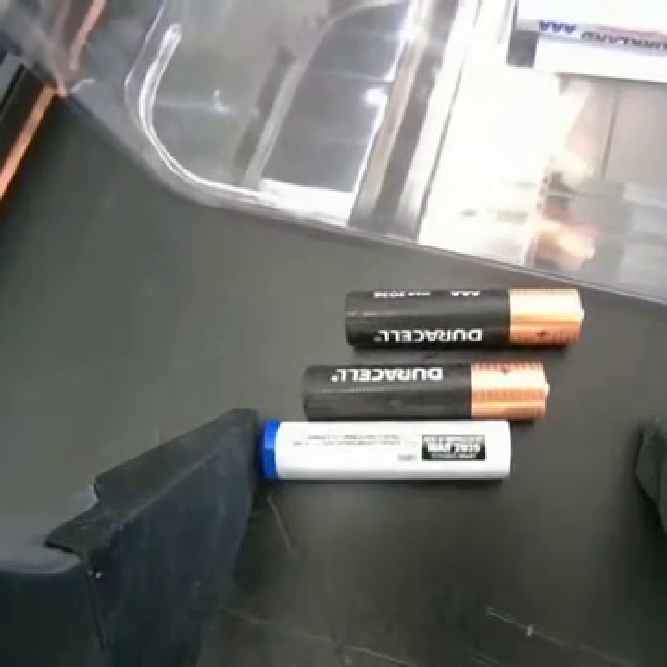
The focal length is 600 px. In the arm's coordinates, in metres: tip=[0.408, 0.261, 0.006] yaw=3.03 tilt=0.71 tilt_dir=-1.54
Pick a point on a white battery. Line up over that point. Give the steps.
White battery: at (386, 453)
Spot straight below the gripper: (457, 444)
Gap right in the image ~ -0.011 m
Gap up in the image ~ -0.002 m
Image right, in the arm's axes = (cos(yaw), sin(yaw)) = (cos(3.03), sin(3.03)) = (-0.994, 0.111)
Image up, in the arm's axes = (-sin(yaw), cos(yaw)) = (-0.111, -0.994)
Move = gap right * image right + gap up * image up = -0.011 * (-0.994, 0.111) + (-0.002) * (-0.111, -0.994) = (0.011, 0.001) m
Target = tip + move = (0.408, 0.261) + (0.011, 0.001) = (0.419, 0.262) m
Length of the move = sqrt(0.011**2 + 0.001**2) = 0.011 m
Already lined up (within 0.02 m)? 0.011 < 0.02, so yes
